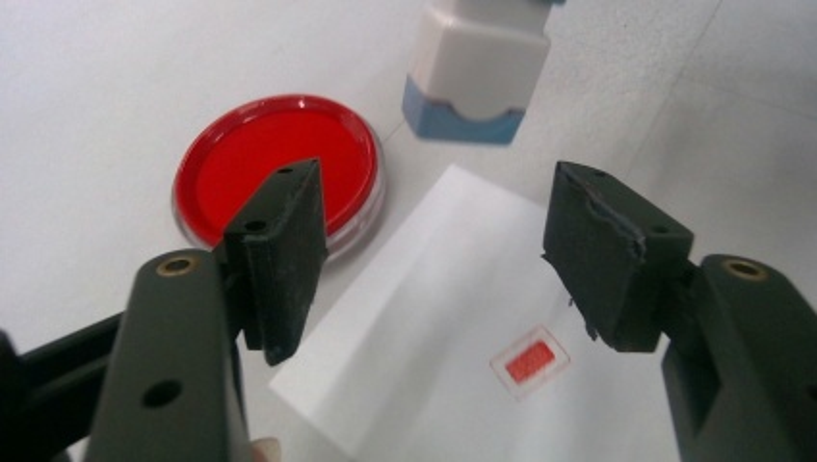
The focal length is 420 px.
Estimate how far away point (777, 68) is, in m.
0.193
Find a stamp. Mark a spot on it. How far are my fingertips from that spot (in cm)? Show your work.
Where the fingertips would meet: at (427, 213), depth ≈ 10.8 cm
Stamp: at (476, 72), depth ≈ 8.5 cm
Forward = object depth - fingertip depth = 8.5 - 10.8 = -2.3 cm
Right of the fingertips ≈ 0.9 cm
Down from the fingertips ≈ -2.8 cm
Distance = sqrt(forward^2 + right^2 + down^2) = sqrt((-2.3)^2 + 0.9^2 + (-2.8)^2) = 3.7 cm
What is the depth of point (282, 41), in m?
0.223
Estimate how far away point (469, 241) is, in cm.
15.3
